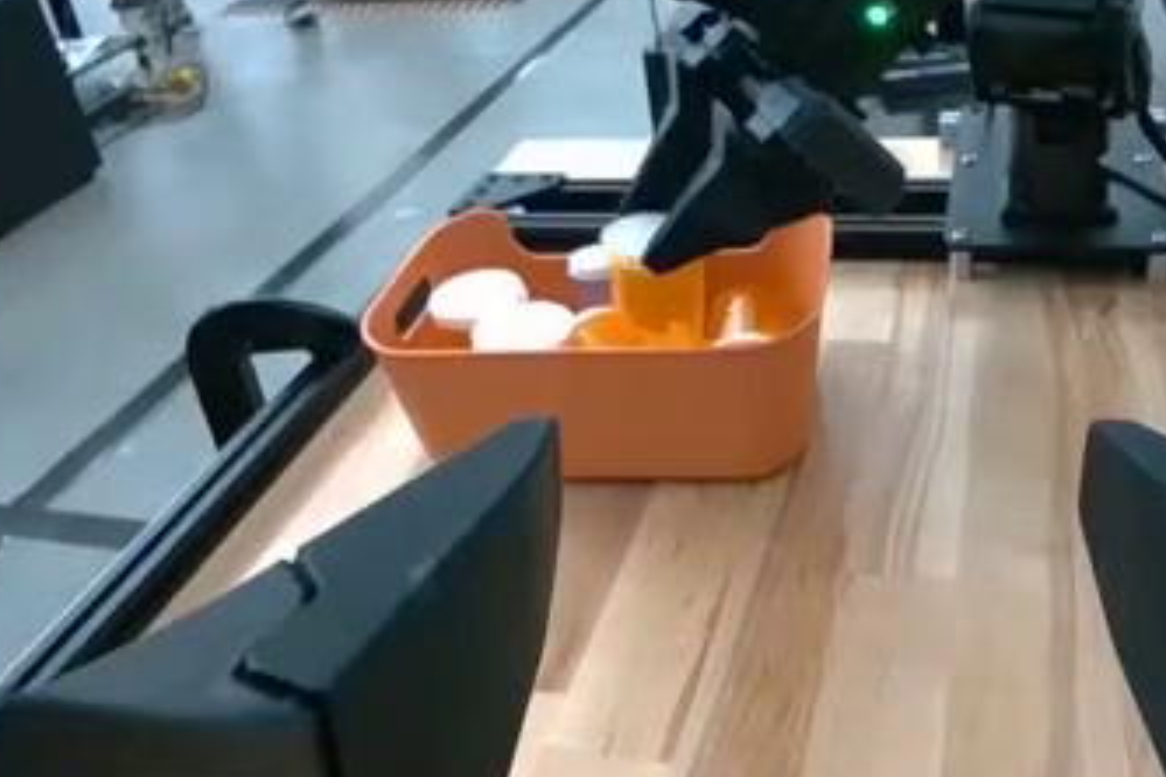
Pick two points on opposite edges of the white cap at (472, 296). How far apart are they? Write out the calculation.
True span ≈ 4.3 cm
Edges: (431, 317), (515, 275)
Span in pixels = √((515 - 431)² + (317 - 275)²) = 94 px
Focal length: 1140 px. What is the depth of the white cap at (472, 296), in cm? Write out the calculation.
Distance from the camera = focal length · true span / span in pixels = 1140 · 4.3 / 94 = 52.1 cm
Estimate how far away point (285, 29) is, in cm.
439.8
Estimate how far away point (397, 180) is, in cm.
301.2
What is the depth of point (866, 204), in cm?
45.7
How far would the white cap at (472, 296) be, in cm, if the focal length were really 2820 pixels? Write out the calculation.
Distance from the camera = focal length · true span / span in pixels = 2820 · 4.3 / 94 = 129.0 cm
